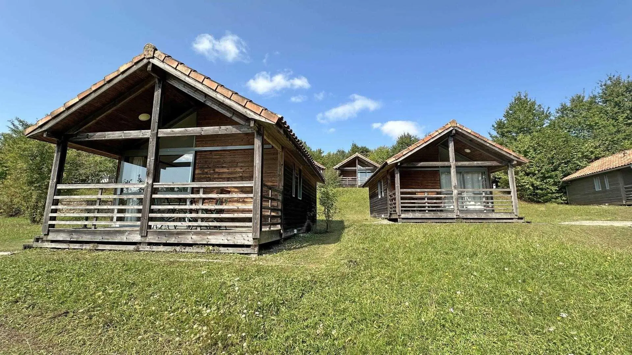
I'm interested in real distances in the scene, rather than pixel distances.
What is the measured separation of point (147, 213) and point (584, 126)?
160ft

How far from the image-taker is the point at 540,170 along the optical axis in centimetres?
2452

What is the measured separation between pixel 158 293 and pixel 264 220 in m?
4.59

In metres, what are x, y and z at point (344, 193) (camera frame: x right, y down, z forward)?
(2.92, 1.62, 27.55)

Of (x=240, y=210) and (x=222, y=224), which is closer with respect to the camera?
(x=222, y=224)

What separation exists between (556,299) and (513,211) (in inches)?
353

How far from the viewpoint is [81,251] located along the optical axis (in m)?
6.09

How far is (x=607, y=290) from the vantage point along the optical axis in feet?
12.6

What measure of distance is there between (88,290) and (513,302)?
19.1 feet

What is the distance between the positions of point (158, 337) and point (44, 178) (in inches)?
758

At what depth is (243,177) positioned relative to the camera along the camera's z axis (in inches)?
338

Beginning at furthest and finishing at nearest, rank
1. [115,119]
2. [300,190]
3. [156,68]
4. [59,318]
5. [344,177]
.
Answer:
[344,177] → [300,190] → [115,119] → [156,68] → [59,318]

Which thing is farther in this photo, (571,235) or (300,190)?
(300,190)

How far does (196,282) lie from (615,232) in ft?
34.8

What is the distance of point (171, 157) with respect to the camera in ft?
29.0

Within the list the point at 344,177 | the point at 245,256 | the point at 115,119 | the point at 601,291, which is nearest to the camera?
the point at 601,291

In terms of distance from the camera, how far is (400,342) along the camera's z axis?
9.43 ft

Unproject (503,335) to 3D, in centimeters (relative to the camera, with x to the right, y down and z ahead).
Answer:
(205, 172, 296)

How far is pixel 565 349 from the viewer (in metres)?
2.73

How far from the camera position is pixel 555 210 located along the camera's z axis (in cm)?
1811

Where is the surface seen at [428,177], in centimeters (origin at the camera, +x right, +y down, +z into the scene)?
(604, 1, 1459)

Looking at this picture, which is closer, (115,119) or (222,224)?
(222,224)

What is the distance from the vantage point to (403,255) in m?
5.44
